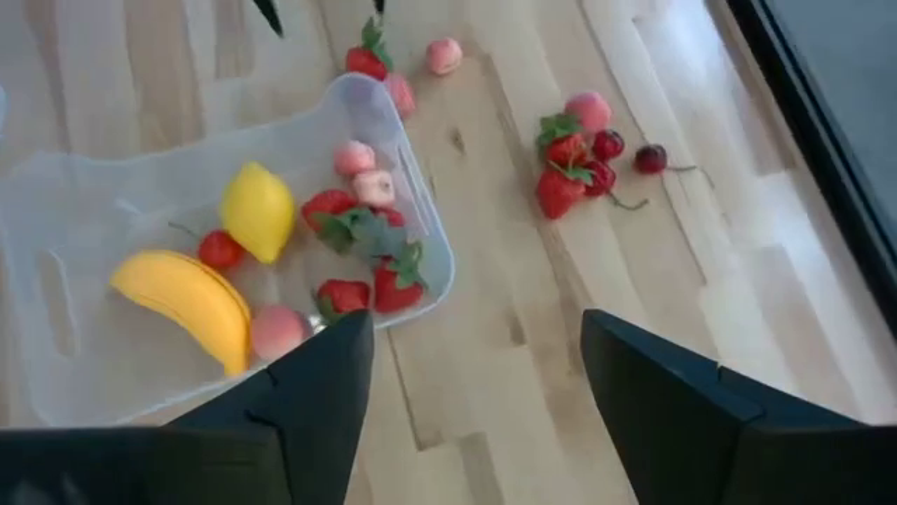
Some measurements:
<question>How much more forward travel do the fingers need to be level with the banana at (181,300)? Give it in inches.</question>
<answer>5</answer>
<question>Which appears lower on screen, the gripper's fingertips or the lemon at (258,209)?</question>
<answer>the gripper's fingertips</answer>
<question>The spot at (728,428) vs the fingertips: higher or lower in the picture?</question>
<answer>lower</answer>
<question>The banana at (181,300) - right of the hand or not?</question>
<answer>no</answer>
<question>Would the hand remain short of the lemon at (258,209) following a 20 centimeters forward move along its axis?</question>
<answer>no</answer>
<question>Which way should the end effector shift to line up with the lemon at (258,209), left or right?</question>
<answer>left</answer>
